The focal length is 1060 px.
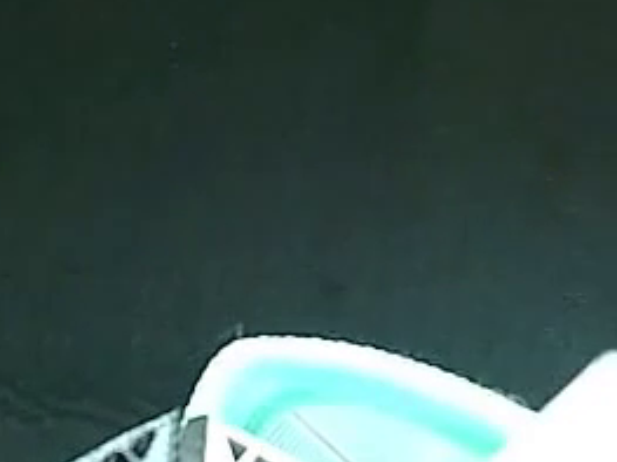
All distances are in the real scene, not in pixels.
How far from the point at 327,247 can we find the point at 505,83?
9.8 centimetres

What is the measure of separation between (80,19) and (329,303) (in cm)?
18.7

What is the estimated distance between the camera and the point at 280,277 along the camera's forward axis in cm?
41.3

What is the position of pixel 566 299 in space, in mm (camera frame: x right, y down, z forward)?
(91, 24, 377)

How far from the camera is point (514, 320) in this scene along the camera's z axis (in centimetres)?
37.7

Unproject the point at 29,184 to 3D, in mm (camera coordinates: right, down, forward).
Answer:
(-121, -20, 457)

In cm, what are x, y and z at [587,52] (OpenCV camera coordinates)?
(11.0, -7.0, 42.7)

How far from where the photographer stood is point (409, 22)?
450 mm

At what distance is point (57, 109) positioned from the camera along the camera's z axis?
469 millimetres

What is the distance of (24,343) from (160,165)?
0.093m

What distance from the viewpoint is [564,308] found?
375 mm

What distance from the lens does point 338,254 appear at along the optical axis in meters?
0.411

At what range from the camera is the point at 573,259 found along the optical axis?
15.23 inches

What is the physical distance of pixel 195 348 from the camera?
1.335ft

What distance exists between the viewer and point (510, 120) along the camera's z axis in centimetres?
42.2

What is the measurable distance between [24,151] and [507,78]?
20.8 cm

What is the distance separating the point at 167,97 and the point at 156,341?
0.111 m
